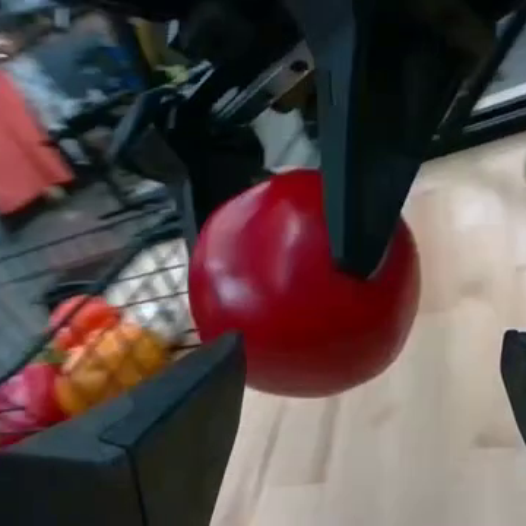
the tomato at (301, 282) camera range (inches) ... 4.6
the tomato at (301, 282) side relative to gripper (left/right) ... left
